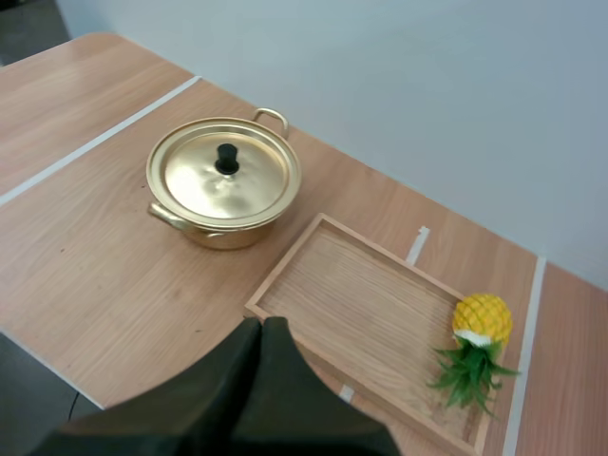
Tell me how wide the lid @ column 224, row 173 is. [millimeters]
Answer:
about 169 mm
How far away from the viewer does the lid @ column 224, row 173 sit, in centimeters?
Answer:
about 40.5 cm
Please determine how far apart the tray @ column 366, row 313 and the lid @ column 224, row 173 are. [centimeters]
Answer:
about 22.1 cm
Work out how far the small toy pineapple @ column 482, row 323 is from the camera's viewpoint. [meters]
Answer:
about 0.366 m
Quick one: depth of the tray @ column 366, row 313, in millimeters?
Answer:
about 411 mm
